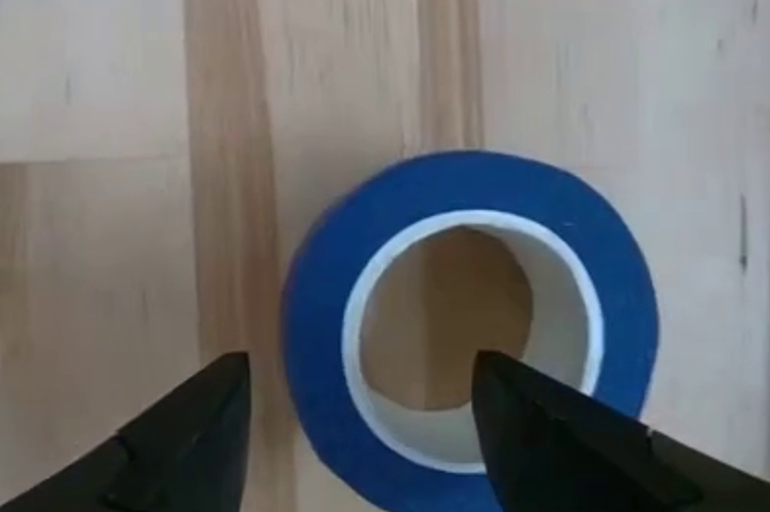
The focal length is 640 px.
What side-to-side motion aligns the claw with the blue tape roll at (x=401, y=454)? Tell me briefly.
About 4 millimeters right, I think.
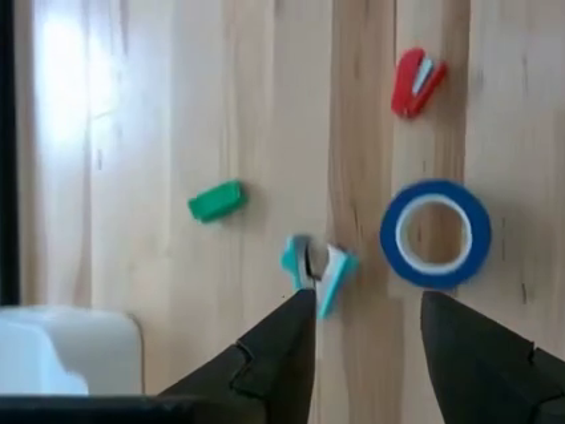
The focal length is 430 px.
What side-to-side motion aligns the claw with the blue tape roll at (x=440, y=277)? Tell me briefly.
About 52 millimeters right, I think.
